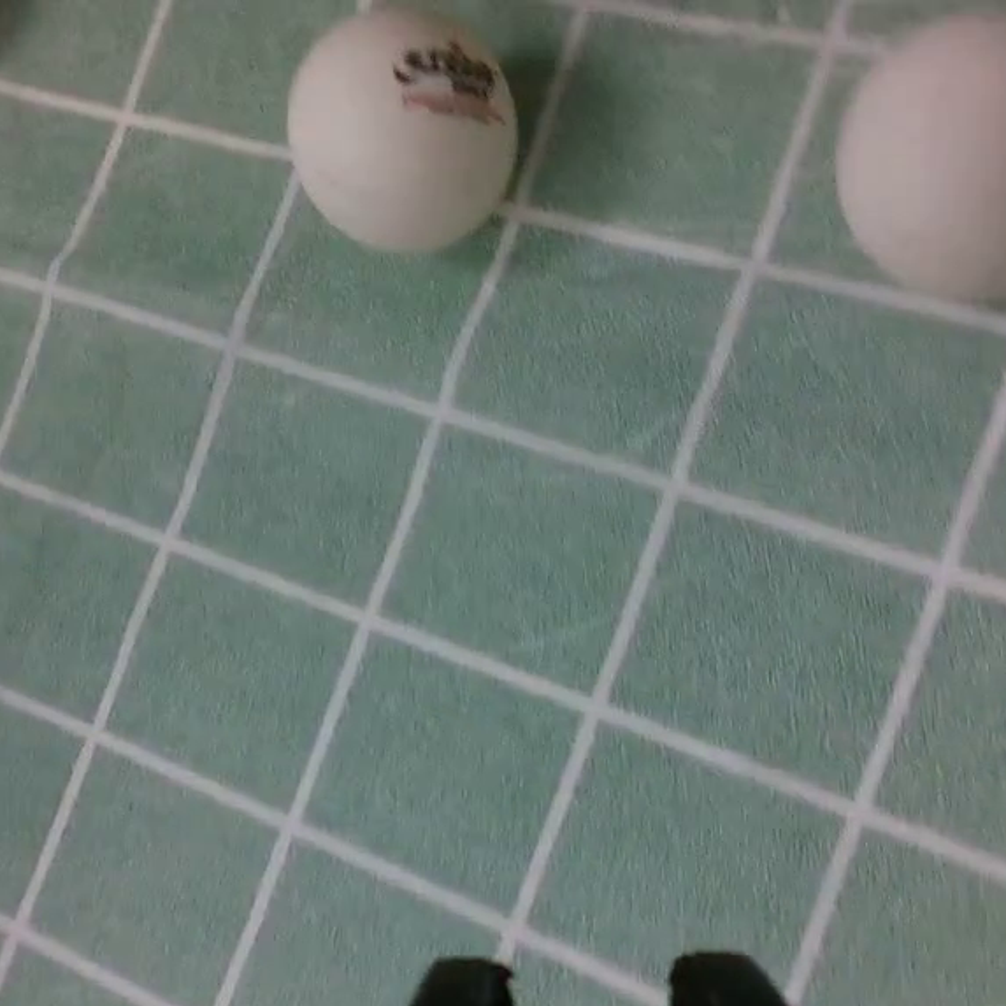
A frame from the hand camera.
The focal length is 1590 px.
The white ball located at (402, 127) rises 3.9 centimeters from the table.
